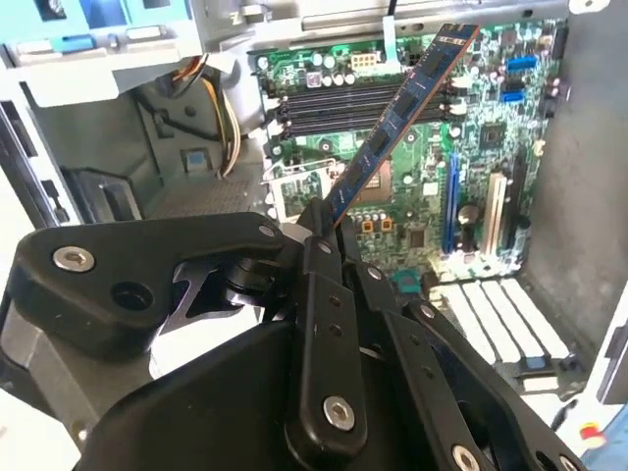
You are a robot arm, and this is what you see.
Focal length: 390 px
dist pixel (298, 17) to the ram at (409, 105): 21.4 centimetres
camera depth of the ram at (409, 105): 13.7 centimetres
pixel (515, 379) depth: 30.4 centimetres
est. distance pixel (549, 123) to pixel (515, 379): 21.8 centimetres
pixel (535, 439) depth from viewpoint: 7.9 centimetres
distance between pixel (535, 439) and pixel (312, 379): 5.1 centimetres
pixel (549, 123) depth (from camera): 33.4 centimetres
